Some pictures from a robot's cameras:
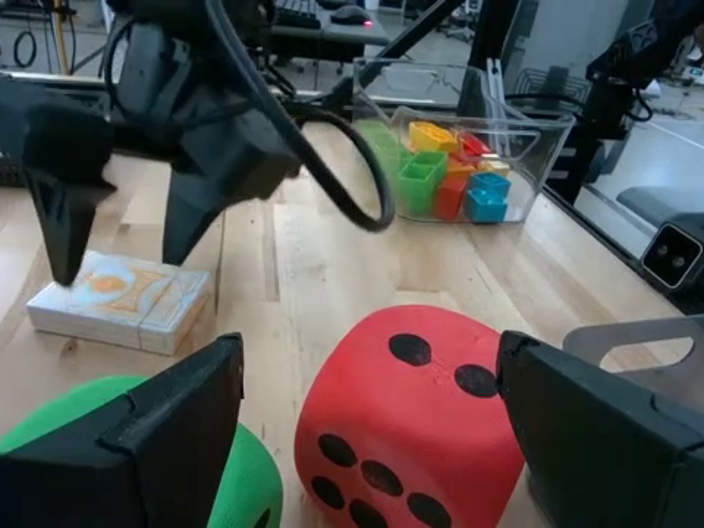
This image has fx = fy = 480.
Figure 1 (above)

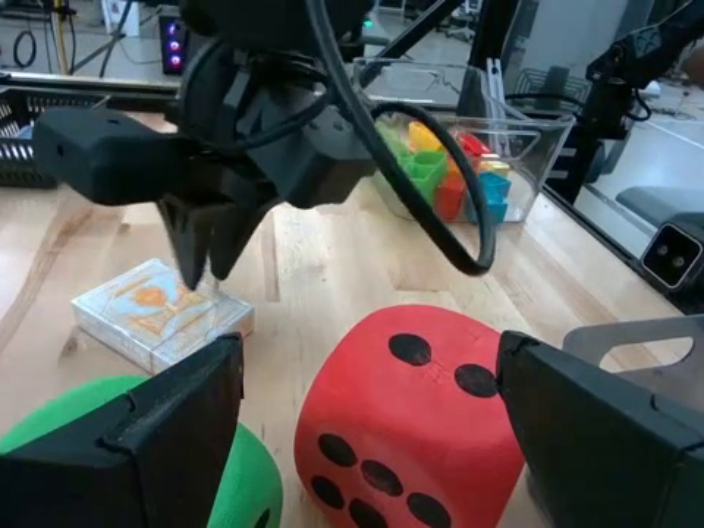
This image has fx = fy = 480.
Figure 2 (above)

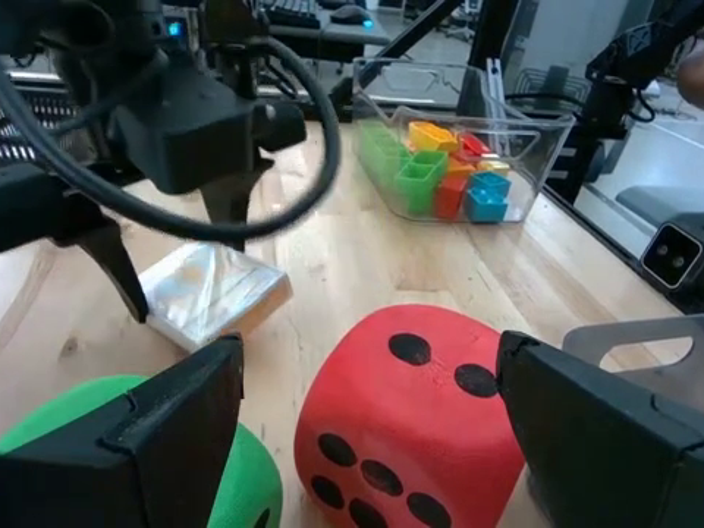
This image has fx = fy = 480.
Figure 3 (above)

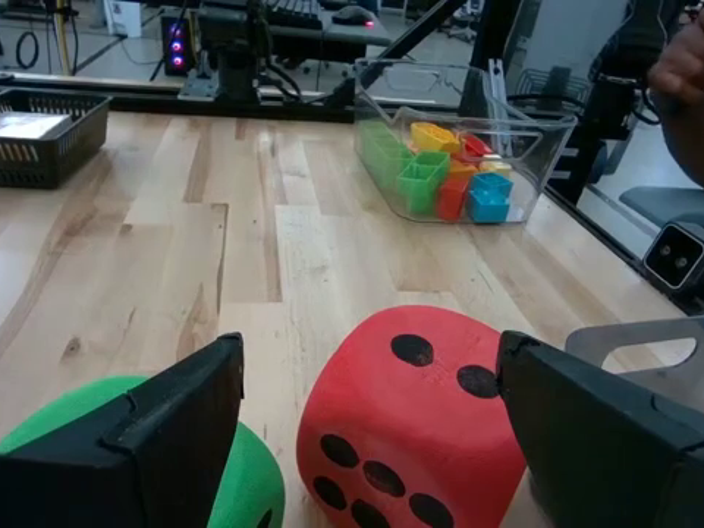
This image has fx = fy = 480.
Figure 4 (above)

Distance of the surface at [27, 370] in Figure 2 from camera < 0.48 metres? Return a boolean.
True

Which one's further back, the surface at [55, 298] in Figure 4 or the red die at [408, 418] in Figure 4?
The surface at [55, 298] in Figure 4.

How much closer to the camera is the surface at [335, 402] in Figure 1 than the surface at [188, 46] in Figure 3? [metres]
0.062 metres.

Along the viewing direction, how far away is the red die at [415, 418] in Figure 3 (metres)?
Roughly 0.161 metres.

